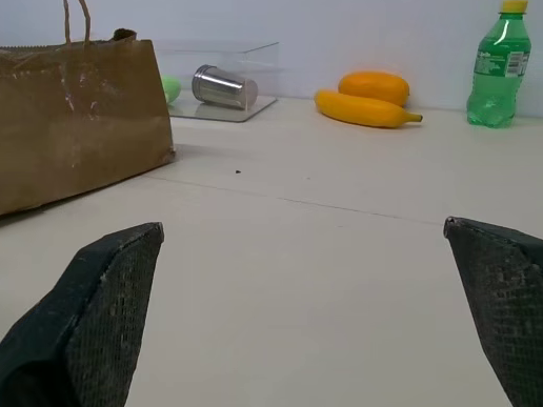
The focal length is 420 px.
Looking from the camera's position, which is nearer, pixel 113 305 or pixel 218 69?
pixel 113 305

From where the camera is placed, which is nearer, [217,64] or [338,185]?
[338,185]

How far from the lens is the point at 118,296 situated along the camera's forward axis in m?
0.074

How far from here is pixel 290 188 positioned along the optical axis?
384mm

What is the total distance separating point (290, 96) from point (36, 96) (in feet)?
1.545

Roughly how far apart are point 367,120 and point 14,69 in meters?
0.416

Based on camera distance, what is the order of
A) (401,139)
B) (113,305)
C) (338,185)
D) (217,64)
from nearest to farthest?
(113,305) → (338,185) → (401,139) → (217,64)

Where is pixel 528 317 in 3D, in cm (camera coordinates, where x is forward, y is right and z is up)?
(7.3, 4.5, -2.0)

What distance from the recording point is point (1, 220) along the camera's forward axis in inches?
12.92

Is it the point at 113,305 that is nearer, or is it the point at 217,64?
the point at 113,305

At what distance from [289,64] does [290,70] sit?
1.1 cm

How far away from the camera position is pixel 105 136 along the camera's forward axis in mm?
378

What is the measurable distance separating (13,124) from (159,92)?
0.454 feet

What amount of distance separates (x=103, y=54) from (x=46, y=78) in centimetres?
5.7

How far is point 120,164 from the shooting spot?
39.0cm

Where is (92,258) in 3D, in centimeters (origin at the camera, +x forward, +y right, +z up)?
(7.4, -3.2, -1.0)

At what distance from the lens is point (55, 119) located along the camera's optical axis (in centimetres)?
34.6

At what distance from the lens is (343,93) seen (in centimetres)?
65.5

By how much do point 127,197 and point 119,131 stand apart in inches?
2.64

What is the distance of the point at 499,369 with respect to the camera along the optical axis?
8.2cm

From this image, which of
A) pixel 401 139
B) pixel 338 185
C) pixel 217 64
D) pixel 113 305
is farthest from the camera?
pixel 217 64

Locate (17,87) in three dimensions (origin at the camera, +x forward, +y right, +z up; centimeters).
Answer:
(32.7, -20.6, 9.4)

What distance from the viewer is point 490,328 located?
0.084 meters
